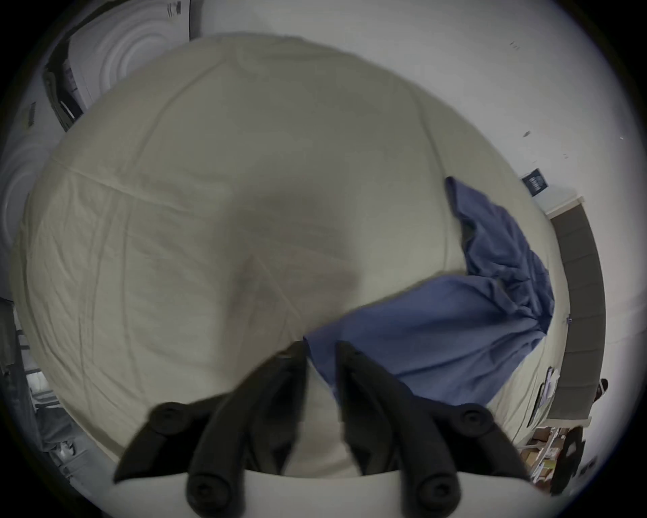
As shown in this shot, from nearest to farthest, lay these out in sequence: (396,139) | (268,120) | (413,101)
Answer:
1. (268,120)
2. (396,139)
3. (413,101)

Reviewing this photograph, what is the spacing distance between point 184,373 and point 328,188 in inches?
8.13

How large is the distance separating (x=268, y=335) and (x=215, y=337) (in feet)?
0.134

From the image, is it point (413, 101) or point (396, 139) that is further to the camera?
point (413, 101)

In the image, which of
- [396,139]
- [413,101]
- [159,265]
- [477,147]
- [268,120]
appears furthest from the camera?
[477,147]

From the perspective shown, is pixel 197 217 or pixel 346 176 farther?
pixel 346 176

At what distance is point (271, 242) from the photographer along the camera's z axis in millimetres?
151

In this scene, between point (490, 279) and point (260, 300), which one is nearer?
point (260, 300)

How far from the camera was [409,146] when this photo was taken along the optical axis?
0.793 feet

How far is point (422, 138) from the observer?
266 millimetres

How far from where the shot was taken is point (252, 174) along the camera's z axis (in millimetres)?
162

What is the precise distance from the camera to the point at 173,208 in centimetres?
13.4

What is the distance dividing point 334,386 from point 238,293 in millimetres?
106

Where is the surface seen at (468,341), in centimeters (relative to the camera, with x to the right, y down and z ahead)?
(16.3, 9.2, 16.4)

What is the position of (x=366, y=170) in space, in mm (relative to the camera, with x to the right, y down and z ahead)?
(49, -101, 199)

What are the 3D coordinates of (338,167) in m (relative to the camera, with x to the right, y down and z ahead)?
(0.015, -0.099, 0.190)

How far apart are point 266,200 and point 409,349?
0.599 ft

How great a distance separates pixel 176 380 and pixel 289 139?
0.840 feet

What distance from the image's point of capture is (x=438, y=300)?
0.576ft

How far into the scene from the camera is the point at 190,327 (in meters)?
0.117

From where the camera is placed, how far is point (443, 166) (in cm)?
25.6

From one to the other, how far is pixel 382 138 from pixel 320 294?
0.759 feet

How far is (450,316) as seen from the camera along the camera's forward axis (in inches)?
6.81
